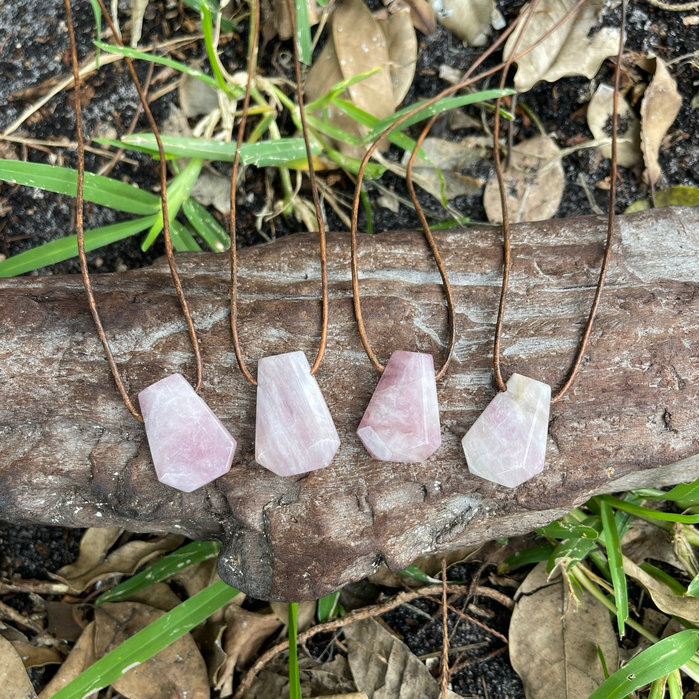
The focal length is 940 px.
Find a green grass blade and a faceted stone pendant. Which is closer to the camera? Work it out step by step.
Green grass blade: at (223, 149), depth ≈ 32.5 cm
Faceted stone pendant: at (291, 417), depth ≈ 27.1 cm
Comparison: 27.1 < 32.5
Closer to the camera: faceted stone pendant
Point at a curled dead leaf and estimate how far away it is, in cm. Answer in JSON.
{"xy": [658, 115], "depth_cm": 35.2}
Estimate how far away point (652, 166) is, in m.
0.35
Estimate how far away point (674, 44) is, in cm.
35.4
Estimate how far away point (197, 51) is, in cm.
35.3
